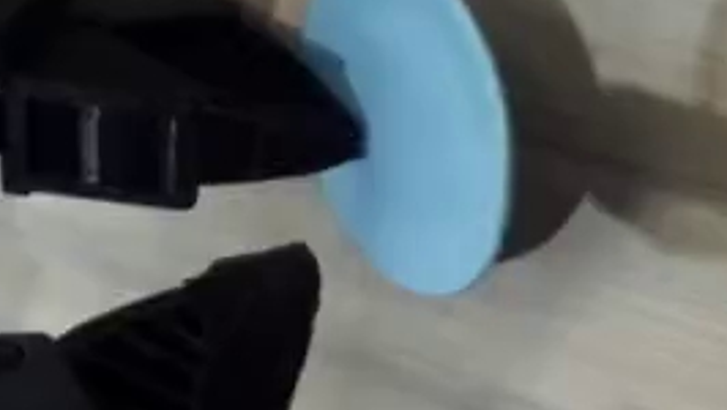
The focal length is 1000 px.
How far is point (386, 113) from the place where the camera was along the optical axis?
1.097ft

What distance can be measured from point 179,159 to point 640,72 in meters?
0.141

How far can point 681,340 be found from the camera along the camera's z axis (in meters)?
0.319

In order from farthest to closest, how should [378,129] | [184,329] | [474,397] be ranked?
[474,397] → [378,129] → [184,329]

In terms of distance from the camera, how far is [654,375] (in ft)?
1.076

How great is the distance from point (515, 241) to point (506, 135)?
0.074 m

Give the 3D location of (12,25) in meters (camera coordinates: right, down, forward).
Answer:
(-0.096, -0.050, 0.299)

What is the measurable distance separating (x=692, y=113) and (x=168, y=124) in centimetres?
15.5

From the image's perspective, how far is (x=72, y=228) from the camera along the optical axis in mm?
457

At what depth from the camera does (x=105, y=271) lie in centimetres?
45.6

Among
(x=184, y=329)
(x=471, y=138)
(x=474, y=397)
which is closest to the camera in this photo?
(x=184, y=329)

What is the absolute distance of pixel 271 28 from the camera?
36.8cm

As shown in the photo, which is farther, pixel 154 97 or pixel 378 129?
pixel 378 129

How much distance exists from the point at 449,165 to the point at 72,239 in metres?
0.214

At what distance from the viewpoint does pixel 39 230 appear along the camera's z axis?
469mm

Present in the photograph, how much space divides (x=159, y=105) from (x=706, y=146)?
16.2cm

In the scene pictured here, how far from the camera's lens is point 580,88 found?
1.030ft

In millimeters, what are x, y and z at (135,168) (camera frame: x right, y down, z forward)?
(-65, -11, 308)

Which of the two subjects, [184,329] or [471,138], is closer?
[184,329]

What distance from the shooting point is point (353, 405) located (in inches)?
15.90

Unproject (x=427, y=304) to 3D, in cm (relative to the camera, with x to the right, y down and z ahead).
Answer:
(2.4, 3.7, 37.0)

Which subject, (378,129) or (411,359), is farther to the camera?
(411,359)

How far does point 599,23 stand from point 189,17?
138 millimetres
